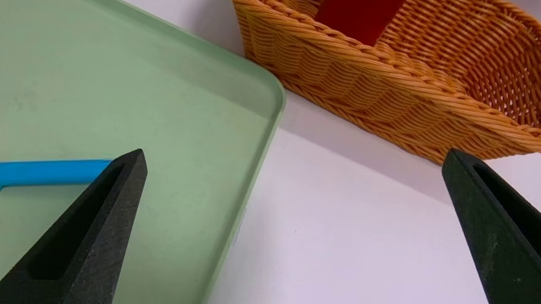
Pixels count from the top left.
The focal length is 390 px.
Prompt: At what distance from the camera does the green tray at pixel [52, 68] appear? [cm] Answer in a sentence.
Response: The distance between the lens and the green tray at pixel [52, 68] is 28.6 centimetres.

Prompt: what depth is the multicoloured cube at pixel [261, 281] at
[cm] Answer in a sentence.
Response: I can't spot any multicoloured cube.

Prompt: How far is the point at [119, 86] from me, looking through this camera? [cm] Answer in a sentence.
Response: In this image, the depth of the point at [119, 86] is roughly 29.6 centimetres.

